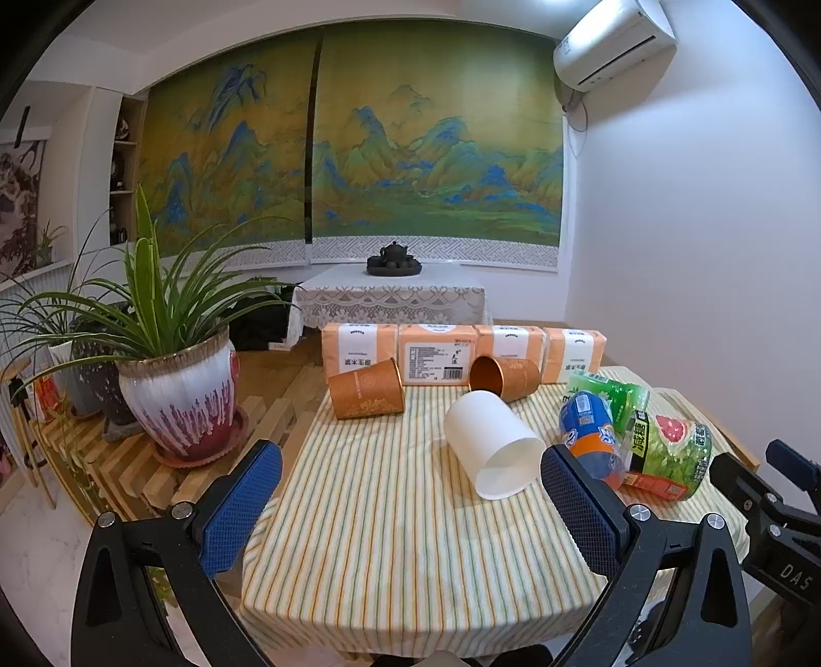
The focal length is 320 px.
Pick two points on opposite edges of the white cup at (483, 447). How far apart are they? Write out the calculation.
Actual size ≈ 6.8 cm
Edges: (459, 461), (525, 424)
Size in the image = √((525 - 459)² + (461 - 424)²) = 76 px
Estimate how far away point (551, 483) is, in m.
0.097
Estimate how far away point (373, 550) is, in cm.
21.4
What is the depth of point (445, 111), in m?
1.396
